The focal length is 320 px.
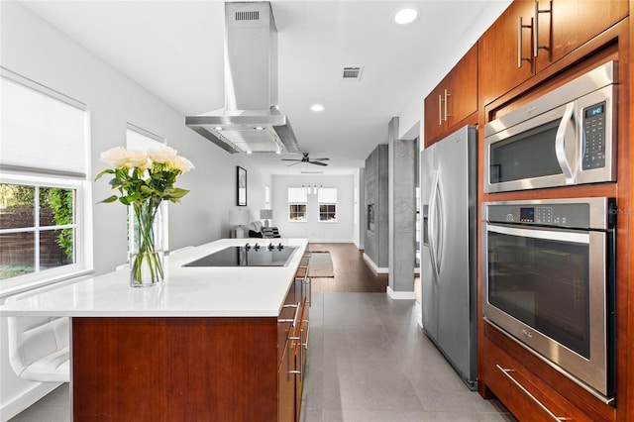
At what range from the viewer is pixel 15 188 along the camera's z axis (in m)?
2.12

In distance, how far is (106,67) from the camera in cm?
286

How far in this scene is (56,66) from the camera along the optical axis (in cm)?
236

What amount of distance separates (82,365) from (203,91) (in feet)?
9.97

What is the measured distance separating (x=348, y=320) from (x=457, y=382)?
148 centimetres

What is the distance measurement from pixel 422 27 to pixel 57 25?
8.58 feet

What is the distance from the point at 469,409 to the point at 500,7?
98.5 inches

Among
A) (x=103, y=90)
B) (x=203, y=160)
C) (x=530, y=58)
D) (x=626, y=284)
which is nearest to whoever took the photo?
(x=626, y=284)

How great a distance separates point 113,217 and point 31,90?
3.85ft

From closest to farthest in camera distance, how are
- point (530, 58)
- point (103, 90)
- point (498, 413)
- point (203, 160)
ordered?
point (530, 58), point (498, 413), point (103, 90), point (203, 160)

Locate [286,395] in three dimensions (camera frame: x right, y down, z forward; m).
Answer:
(-0.13, 0.81, 1.40)

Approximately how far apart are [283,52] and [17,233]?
231cm

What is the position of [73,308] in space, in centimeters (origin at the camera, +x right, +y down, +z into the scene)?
(-89, 36, 116)

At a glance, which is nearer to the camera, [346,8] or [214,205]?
[346,8]

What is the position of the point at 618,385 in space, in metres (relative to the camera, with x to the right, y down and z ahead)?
(1.07, 0.62, 1.13)

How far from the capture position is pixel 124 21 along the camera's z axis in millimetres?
2229

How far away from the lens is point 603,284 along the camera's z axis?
116cm

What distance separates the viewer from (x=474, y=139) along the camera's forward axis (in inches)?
85.1

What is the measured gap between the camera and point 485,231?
2008mm

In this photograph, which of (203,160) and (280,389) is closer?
(280,389)

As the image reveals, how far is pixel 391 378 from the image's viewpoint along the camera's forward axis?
2.42 m

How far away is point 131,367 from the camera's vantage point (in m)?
1.17

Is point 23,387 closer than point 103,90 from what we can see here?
Yes
